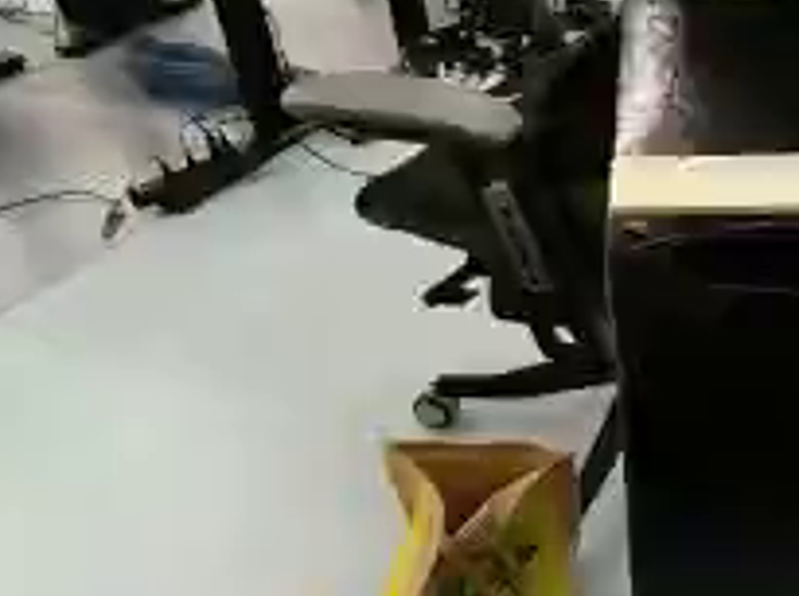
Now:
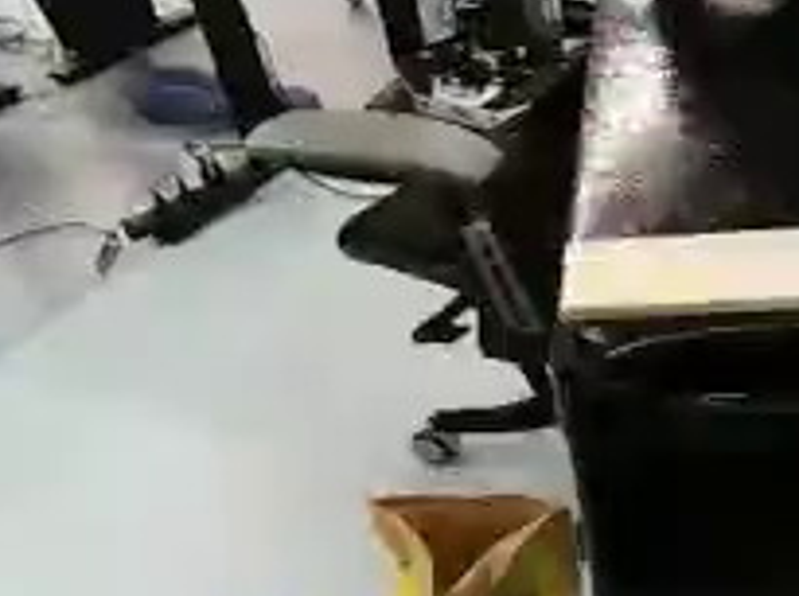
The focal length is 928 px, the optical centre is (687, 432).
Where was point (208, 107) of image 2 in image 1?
[213, 82]
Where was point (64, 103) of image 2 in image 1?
[65, 75]
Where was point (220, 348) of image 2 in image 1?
[224, 314]
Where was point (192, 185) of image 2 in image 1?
[199, 156]
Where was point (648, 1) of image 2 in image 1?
out of view
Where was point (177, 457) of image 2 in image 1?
[183, 415]
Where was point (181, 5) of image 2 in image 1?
out of view
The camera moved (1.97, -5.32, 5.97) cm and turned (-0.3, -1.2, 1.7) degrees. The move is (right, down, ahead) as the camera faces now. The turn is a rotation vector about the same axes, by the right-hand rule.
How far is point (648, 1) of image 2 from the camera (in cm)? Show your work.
Same point in image 1: out of view, so can't triangulate
Depth by eye ~ 59.0 cm
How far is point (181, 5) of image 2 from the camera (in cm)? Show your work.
Same point in image 1: out of view, so can't triangulate
Depth by eye ~ 339.3 cm
